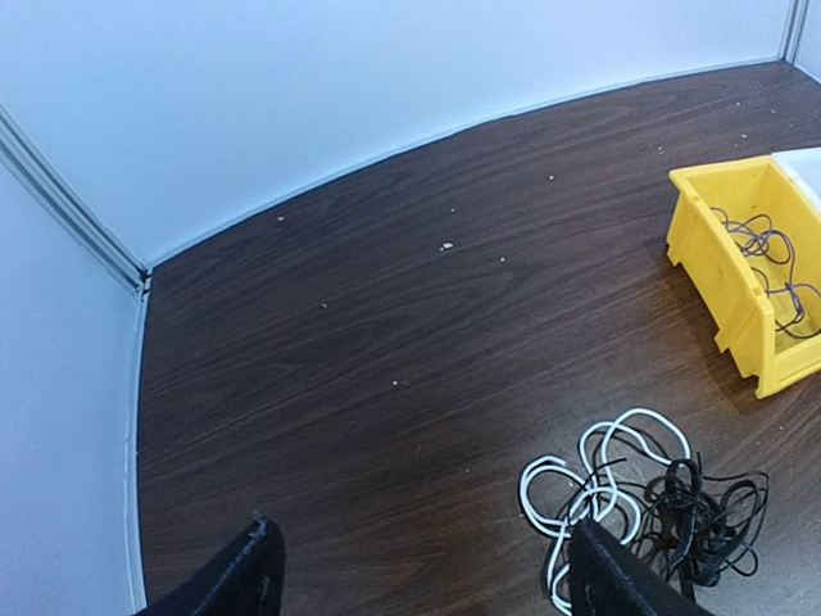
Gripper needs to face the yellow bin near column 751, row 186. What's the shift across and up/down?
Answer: Move 28.6 centimeters right and 7.4 centimeters up.
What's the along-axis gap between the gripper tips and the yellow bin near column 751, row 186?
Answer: 25.5 centimeters in the pointing direction.
